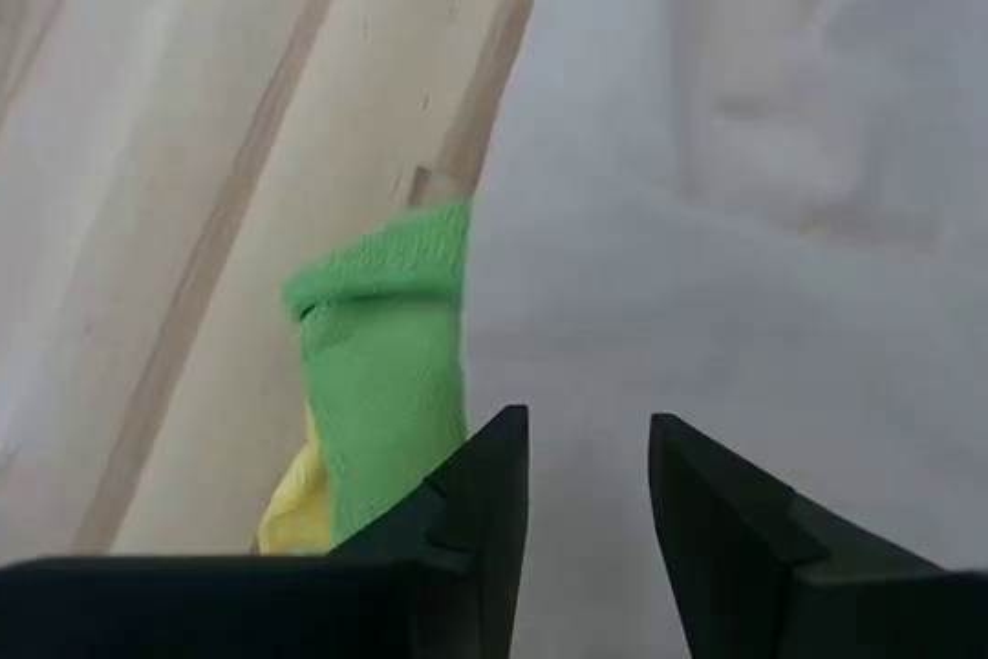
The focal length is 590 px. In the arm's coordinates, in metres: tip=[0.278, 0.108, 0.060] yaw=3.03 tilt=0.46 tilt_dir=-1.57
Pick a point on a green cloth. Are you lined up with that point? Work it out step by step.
Green cloth: at (374, 301)
Where the gripper would land: (583, 415)
Gap right in the image ≈ -0.052 m
Gap up in the image ≈ 0.029 m
Image right, in the arm's axes = (cos(yaw), sin(yaw)) = (cos(3.03), sin(3.03)) = (-0.994, 0.111)
Image up, in the arm's axes = (-sin(yaw), cos(yaw)) = (-0.111, -0.994)
Move = gap right × image right + gap up × image up = -0.052 × (-0.994, 0.111) + 0.029 × (-0.111, -0.994) = (0.048, -0.035) m
Target = tip + move = (0.278, 0.108) + (0.048, -0.035) = (0.326, 0.073) m
Distance to move = √(0.048² + (-0.035)²) = 0.059 m
Lined up (within 0.02 m)? 0.059 ≥ 0.02, so no
